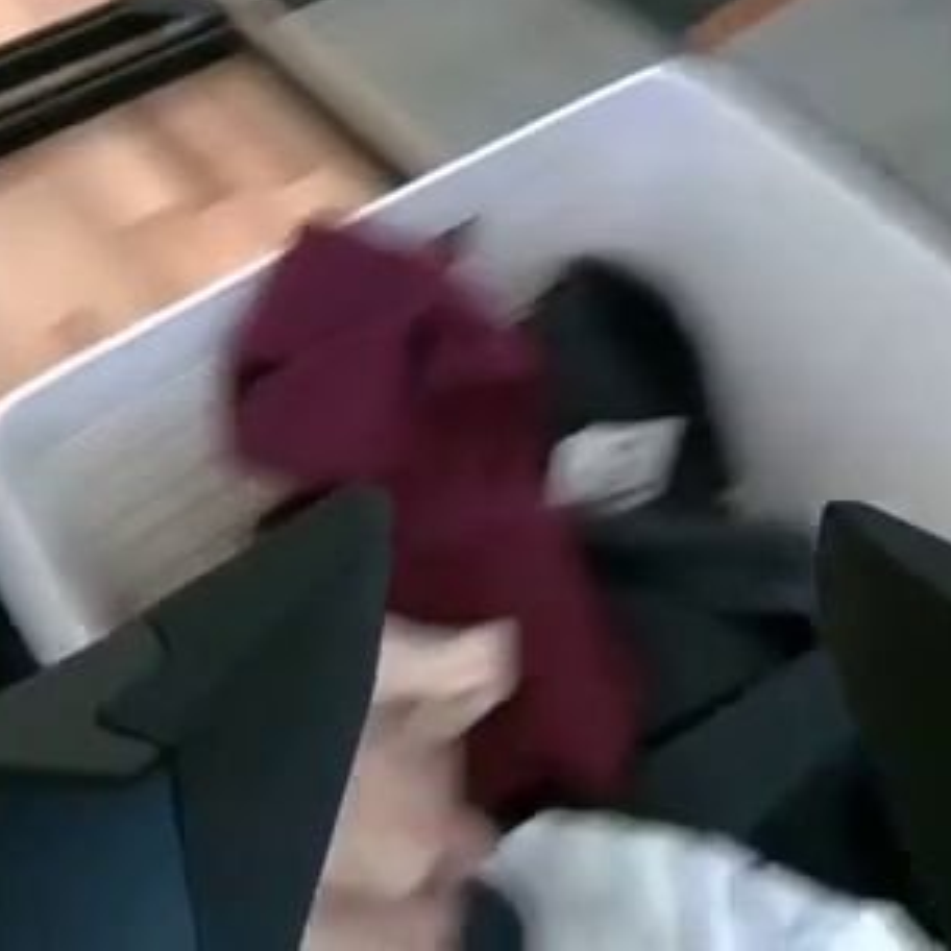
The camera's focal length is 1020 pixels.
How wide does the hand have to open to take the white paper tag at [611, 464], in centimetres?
3.1 cm

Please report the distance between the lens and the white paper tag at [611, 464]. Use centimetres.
35.7 cm

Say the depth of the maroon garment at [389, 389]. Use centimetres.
32.2 cm

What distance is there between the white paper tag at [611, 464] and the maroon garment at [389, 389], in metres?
0.086 m

